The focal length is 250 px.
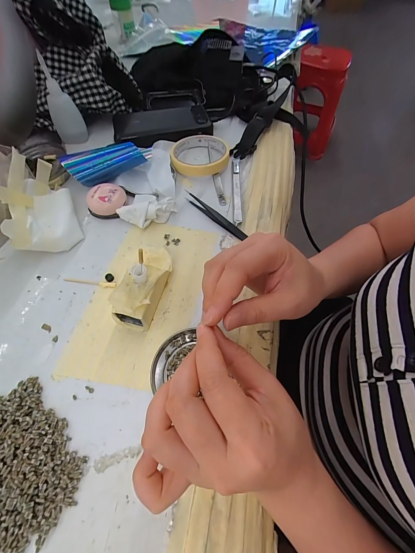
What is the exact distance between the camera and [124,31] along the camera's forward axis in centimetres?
60.8

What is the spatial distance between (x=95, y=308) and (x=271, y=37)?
819mm

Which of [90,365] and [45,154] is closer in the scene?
[90,365]

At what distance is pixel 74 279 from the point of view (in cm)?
27.9

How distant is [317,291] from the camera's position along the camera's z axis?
21.2cm

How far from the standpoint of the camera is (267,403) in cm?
15.8

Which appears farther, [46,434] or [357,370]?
[357,370]

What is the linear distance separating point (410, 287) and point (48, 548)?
329 mm

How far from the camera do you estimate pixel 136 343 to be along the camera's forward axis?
246mm

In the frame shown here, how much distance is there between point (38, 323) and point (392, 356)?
12.68 inches

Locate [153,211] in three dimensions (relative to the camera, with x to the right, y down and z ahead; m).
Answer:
(-0.067, -0.081, 0.309)

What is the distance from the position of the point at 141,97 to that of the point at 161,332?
420 mm

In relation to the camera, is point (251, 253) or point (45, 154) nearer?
point (251, 253)

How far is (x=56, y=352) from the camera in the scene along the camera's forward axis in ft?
0.79

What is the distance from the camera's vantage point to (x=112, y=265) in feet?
0.95

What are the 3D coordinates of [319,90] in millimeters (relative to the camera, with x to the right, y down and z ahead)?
(672, -1119, 1490)

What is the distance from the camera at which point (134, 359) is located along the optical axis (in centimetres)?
23.9

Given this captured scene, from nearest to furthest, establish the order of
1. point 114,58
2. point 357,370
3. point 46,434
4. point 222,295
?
point 222,295 < point 46,434 < point 357,370 < point 114,58

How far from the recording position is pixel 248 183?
0.36m

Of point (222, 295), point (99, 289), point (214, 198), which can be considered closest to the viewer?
point (222, 295)

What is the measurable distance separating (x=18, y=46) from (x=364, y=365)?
61.6cm

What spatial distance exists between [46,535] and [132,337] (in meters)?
0.15

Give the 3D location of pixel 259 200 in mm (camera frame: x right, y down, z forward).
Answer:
(72, -106, 344)
